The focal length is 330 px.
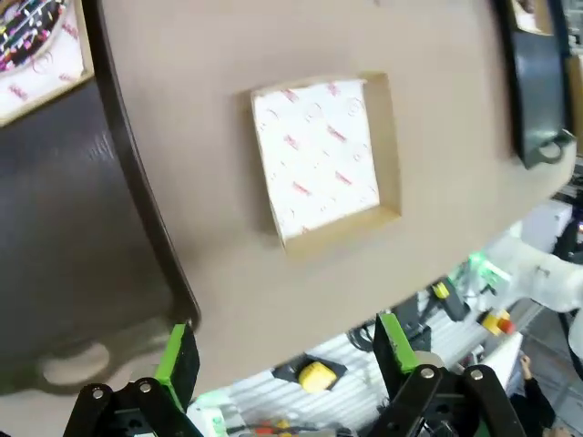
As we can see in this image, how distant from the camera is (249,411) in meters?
0.539

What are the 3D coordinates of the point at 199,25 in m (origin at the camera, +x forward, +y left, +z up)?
(0.223, 0.073, 0.157)

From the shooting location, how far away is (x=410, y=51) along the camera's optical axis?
30.4 centimetres

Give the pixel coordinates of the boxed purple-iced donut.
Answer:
(32, 18)

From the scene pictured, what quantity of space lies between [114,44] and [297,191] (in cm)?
20.4

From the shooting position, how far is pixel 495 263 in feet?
2.207

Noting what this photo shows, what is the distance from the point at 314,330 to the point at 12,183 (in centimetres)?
33.5

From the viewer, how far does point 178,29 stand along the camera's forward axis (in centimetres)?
21.8

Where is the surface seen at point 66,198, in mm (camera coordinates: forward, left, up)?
(217, 176, 19)

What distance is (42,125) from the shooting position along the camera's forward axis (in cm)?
19.3

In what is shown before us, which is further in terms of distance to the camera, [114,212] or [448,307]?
[448,307]

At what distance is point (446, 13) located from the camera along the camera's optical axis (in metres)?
0.308

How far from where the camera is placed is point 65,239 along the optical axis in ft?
0.738

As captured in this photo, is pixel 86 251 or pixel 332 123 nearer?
pixel 86 251

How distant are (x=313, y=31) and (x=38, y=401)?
476mm

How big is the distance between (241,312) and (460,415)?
10.00 inches

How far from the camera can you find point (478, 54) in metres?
0.345

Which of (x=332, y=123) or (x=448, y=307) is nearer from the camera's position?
(x=332, y=123)
